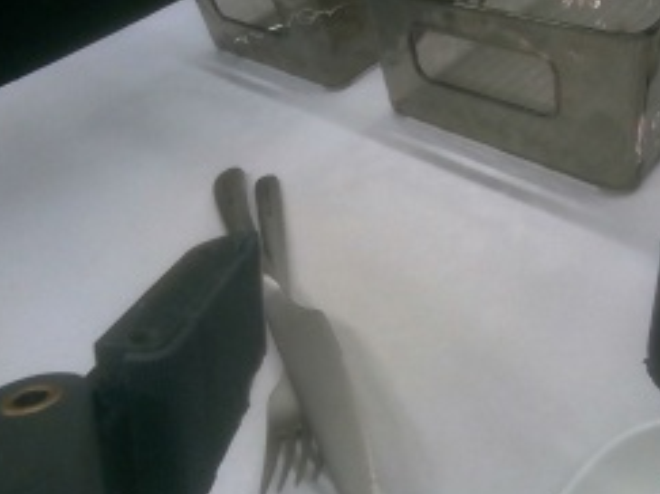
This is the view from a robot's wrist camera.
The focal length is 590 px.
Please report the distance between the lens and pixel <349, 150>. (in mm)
approximately 326 millimetres
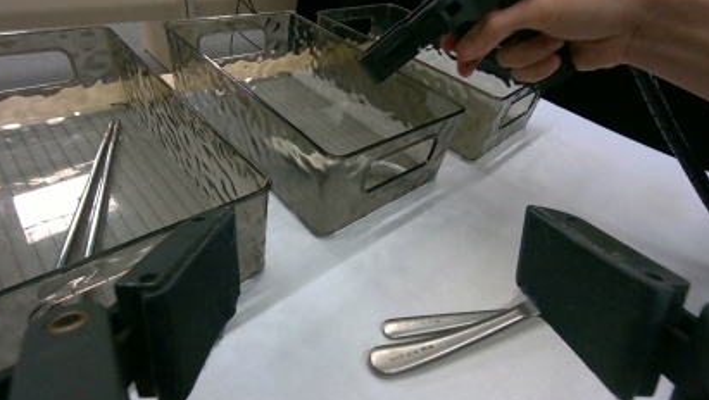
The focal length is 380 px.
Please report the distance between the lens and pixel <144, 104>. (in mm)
approximately 327 millimetres
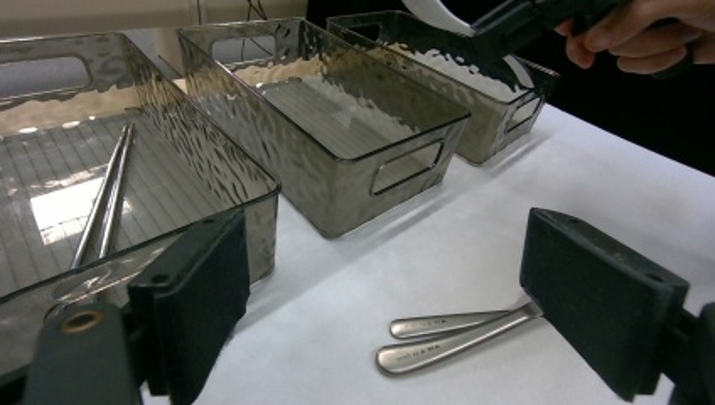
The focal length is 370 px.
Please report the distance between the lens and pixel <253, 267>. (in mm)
approximately 232 millimetres
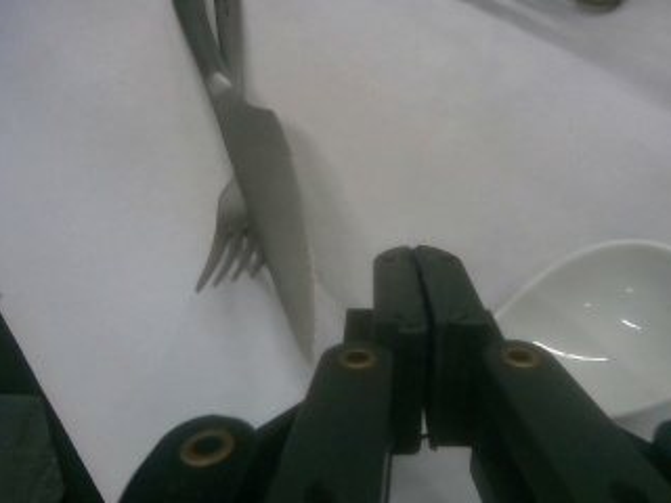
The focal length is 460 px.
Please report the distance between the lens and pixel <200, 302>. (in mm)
approximately 156 millimetres
